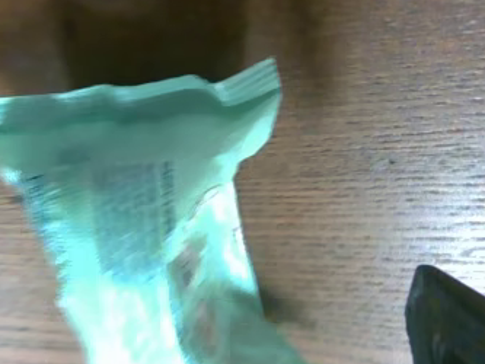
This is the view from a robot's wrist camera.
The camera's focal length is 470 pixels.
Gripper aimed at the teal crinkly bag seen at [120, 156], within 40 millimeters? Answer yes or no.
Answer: yes
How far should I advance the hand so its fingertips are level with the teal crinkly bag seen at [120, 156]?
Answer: 2.0 centimeters
